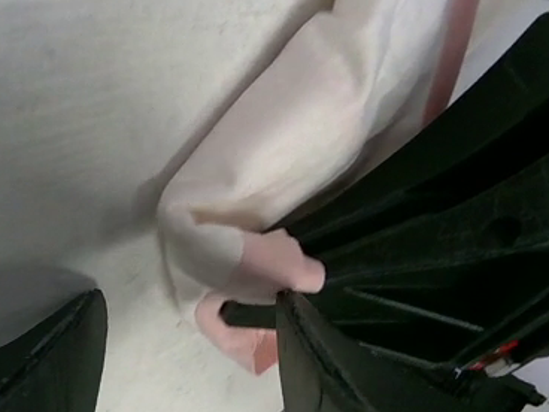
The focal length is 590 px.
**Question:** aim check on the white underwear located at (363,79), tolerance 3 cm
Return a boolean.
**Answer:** False

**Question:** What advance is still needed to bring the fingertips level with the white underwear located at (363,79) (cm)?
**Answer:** 4.3 cm.

